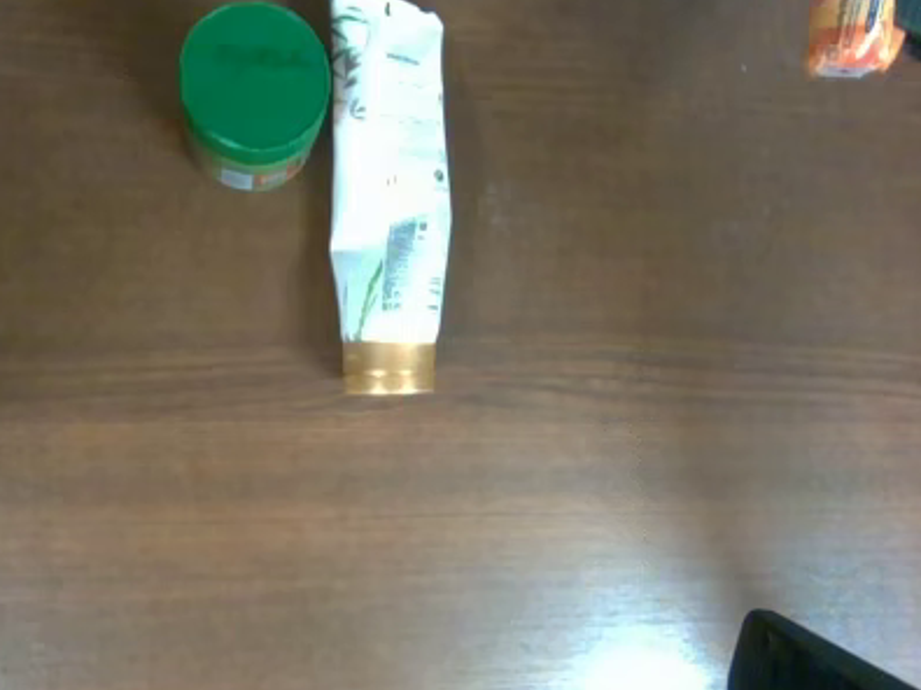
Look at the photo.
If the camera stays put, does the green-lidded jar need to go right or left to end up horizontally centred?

right

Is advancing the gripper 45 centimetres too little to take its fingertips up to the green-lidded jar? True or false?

False.

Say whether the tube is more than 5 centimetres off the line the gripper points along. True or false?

False.

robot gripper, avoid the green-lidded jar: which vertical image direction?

down

